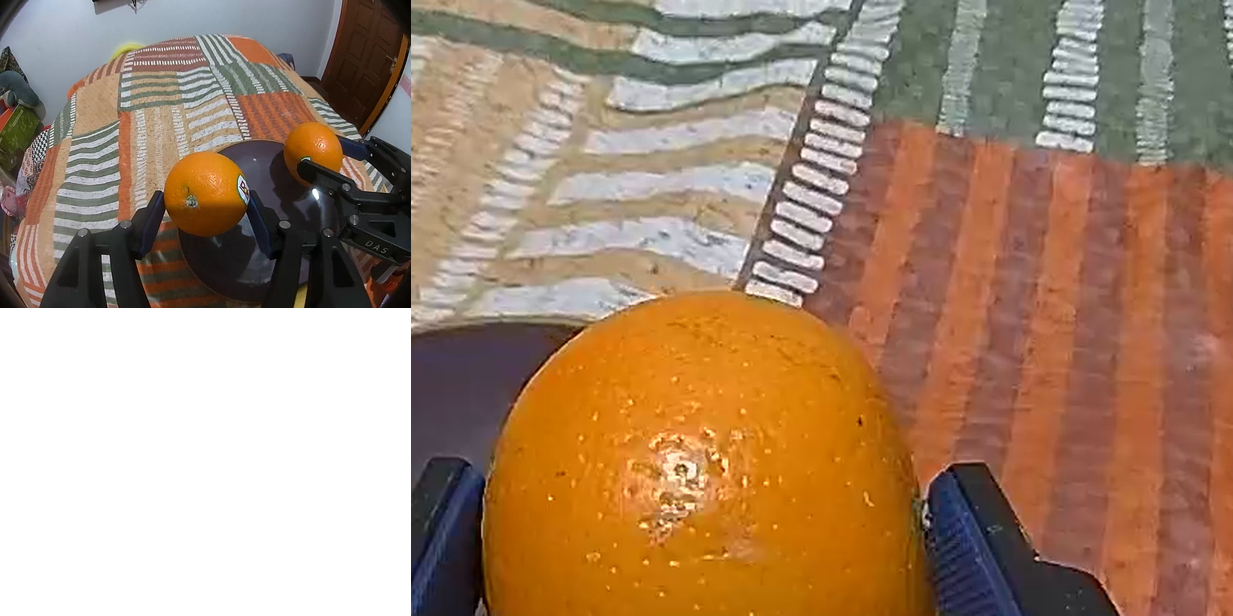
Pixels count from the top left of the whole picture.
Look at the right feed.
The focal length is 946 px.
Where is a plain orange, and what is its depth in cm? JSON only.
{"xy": [706, 541], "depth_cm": 9.6}
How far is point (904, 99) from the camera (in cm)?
28.8
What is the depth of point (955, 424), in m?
0.217
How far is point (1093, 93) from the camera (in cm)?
27.9
